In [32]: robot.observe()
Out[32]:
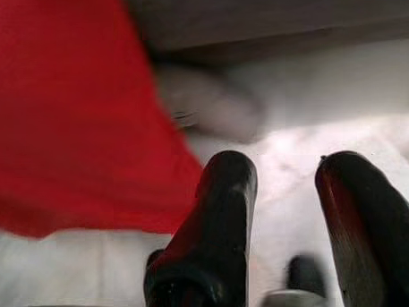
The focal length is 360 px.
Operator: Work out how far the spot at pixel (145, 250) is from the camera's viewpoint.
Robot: Estimated at 68.0cm.
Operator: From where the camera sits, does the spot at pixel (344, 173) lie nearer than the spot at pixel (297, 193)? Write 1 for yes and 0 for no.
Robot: 1
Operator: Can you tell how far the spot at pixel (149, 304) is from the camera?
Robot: Depth: 6.2cm.
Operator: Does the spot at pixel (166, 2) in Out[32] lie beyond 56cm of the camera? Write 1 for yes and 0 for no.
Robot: 0
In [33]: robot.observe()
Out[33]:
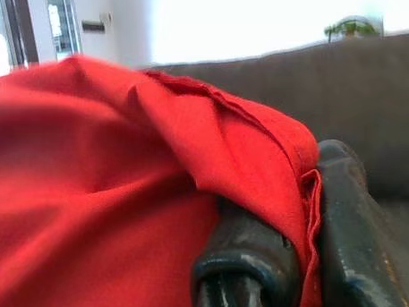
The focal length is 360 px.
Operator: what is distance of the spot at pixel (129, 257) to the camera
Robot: The spot at pixel (129, 257) sits about 9.0cm away.
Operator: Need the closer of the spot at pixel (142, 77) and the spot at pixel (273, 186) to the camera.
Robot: The spot at pixel (273, 186).
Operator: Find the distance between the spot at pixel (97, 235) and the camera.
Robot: Estimated at 9.2cm.
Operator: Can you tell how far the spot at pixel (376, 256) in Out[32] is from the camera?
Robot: 6.3cm, roughly.
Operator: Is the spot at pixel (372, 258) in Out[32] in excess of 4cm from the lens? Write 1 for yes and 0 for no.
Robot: 1
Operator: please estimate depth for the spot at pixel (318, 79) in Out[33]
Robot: Around 44.3cm.
